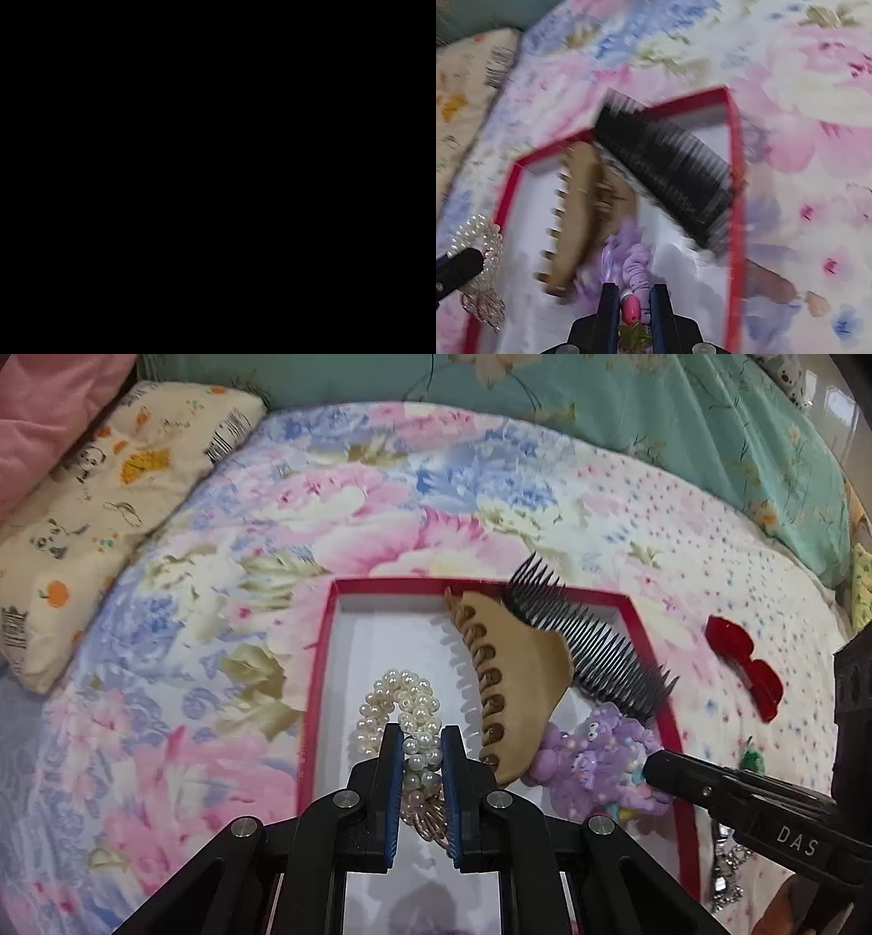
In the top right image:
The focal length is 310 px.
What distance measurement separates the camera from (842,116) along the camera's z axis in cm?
15.6

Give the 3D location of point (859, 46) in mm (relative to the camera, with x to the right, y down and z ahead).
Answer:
(153, -101, 176)

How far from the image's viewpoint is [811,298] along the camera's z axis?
0.124 metres

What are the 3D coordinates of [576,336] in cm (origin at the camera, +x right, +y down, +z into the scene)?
(-2.4, 5.0, 8.6)

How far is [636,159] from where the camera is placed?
0.654 ft

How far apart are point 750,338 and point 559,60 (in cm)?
40.2

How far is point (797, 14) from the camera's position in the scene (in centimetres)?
21.4

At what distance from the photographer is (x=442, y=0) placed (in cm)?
42.0

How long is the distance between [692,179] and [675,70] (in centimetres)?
12.4

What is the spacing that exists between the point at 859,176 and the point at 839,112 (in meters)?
0.045

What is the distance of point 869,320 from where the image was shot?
10.4 centimetres

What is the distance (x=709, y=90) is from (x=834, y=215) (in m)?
0.101

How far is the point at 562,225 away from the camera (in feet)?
0.624

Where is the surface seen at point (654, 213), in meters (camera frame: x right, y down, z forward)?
(0.001, 0.023, 0.191)

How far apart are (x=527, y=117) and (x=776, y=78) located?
30.4cm

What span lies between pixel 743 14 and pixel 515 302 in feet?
1.048

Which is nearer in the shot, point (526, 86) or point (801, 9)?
point (801, 9)

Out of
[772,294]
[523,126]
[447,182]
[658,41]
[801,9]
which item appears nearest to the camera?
[772,294]

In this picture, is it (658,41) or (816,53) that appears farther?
(658,41)

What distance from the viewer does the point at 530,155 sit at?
26.9cm

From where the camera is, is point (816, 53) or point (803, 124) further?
point (816, 53)

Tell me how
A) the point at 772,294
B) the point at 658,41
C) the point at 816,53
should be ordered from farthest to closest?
the point at 658,41, the point at 816,53, the point at 772,294

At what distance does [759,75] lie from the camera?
20.3cm
